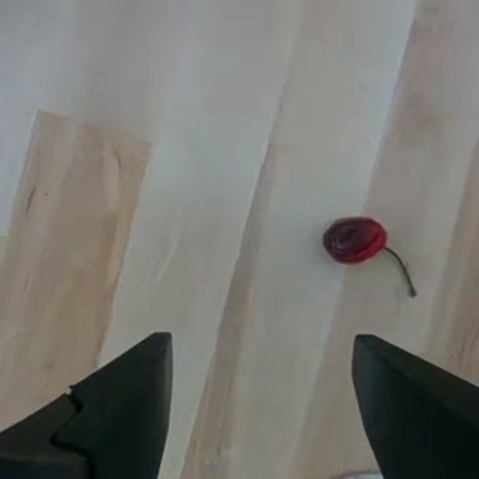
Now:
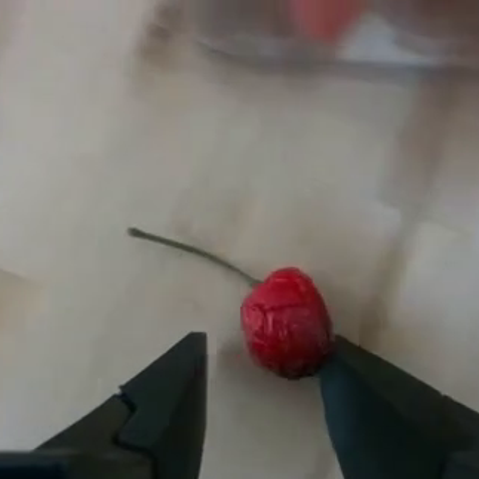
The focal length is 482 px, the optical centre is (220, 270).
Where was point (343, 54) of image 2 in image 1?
out of view
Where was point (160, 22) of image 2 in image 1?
out of view
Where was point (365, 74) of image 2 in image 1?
out of view
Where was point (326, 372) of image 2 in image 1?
on the gripper
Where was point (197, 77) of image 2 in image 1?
out of view
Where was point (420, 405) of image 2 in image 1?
on the gripper
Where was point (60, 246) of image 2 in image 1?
out of view
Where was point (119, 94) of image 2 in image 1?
out of view
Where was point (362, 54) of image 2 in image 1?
out of view
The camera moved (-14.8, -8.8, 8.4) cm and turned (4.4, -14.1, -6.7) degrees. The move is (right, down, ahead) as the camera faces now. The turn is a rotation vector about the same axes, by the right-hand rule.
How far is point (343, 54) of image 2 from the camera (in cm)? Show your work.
Match in image 1: out of view, so can't triangulate
Estimated depth: about 11.0 cm
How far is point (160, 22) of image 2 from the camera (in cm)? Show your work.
Match in image 1: out of view, so can't triangulate
Estimated depth: about 11.3 cm
